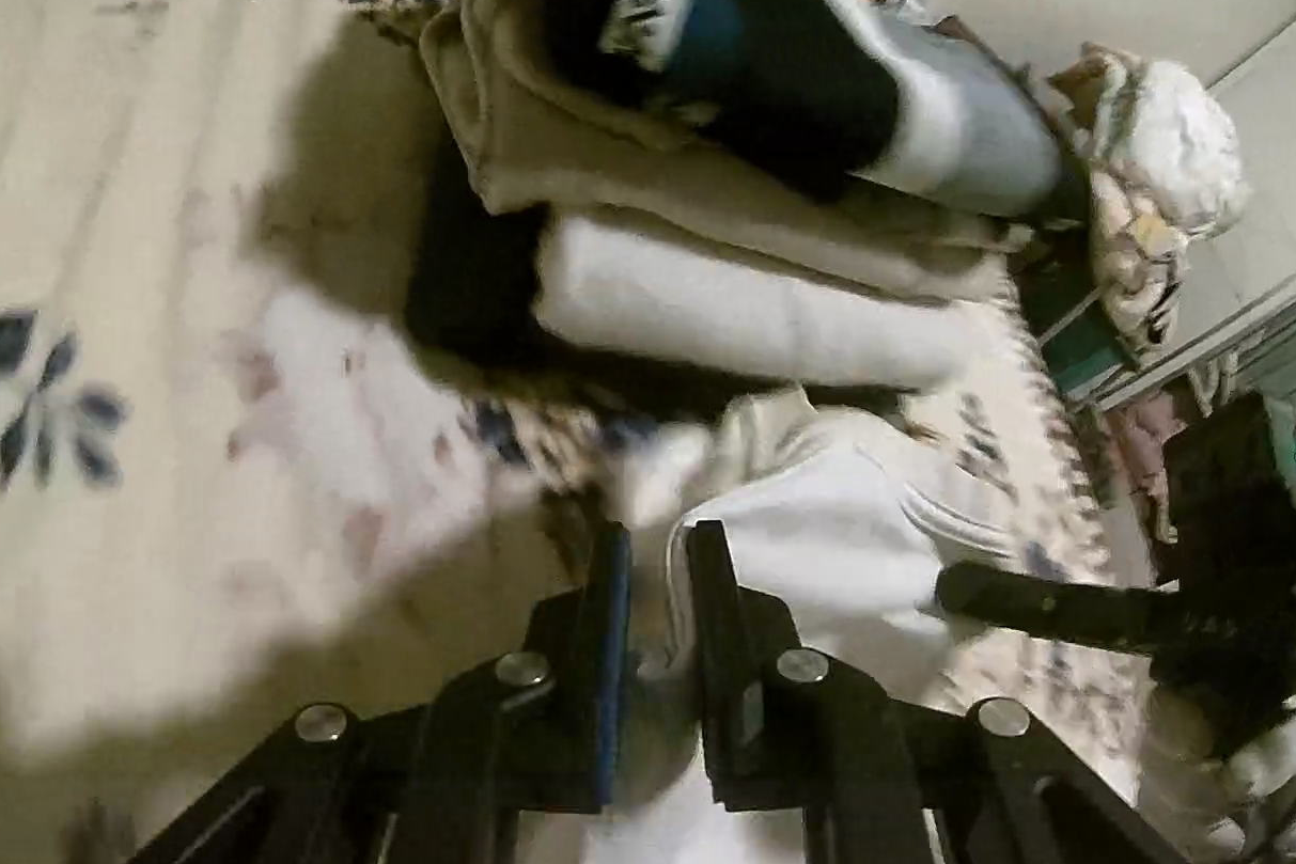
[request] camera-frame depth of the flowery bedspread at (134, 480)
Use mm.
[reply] 155 mm.
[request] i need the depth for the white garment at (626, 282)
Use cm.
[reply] 22.1 cm.
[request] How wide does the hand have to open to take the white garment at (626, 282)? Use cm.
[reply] 4.8 cm.
